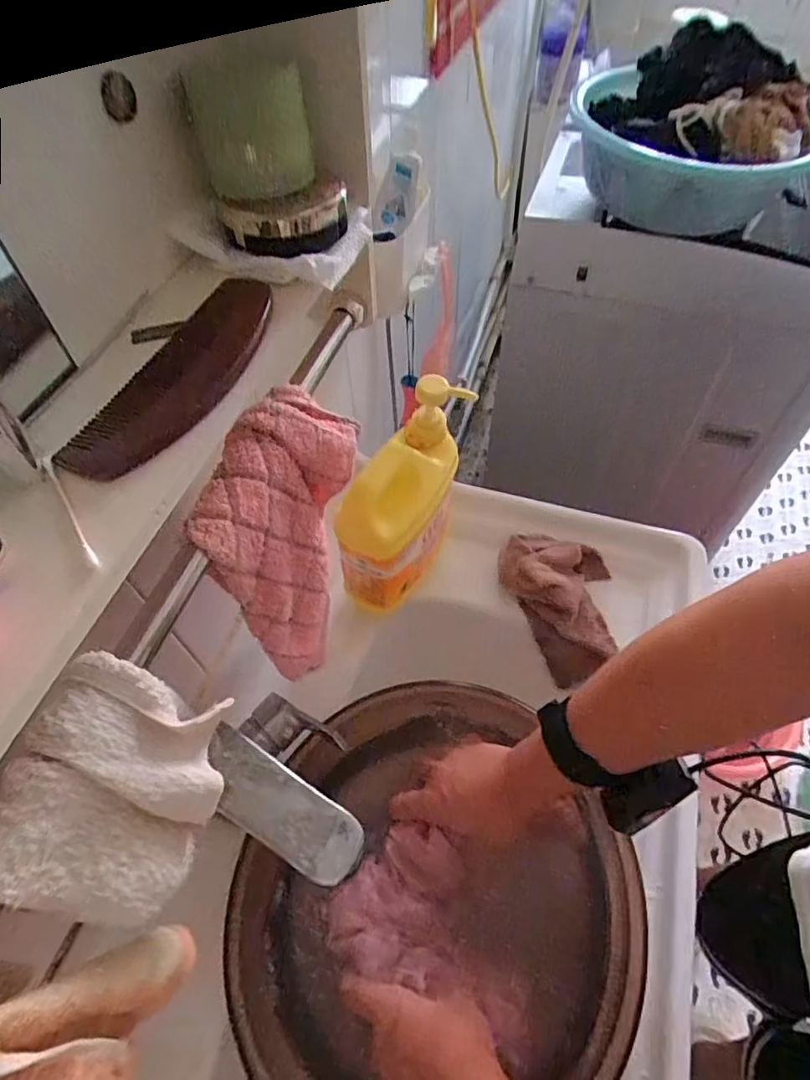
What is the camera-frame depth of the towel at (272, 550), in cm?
42.3
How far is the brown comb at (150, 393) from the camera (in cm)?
29.9
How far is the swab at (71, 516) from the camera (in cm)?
24.6
